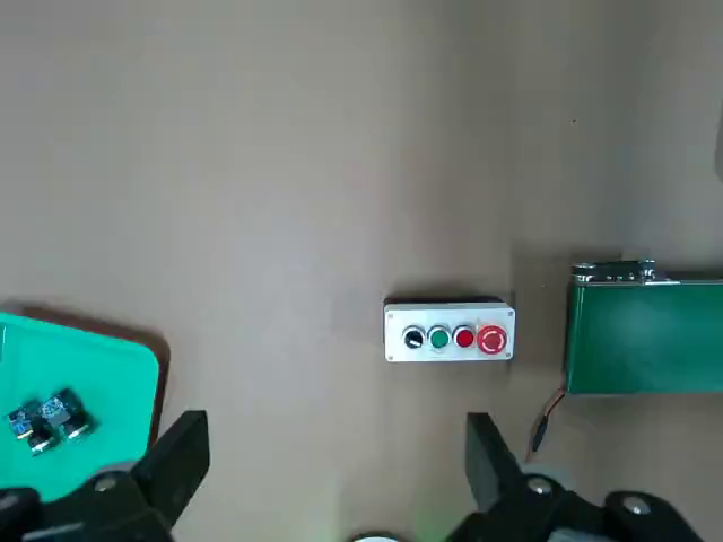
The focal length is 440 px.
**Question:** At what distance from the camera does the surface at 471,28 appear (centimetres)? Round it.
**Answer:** It's about 57 cm away.

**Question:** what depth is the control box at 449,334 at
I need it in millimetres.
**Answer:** 571 mm, roughly.

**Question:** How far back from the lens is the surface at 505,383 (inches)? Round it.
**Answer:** Approximately 26 in.

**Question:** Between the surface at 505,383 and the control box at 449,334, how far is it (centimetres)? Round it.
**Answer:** Estimated: 16 cm.

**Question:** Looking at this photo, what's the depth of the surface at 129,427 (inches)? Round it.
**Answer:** 26 in.

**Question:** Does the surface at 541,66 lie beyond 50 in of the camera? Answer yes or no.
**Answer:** no

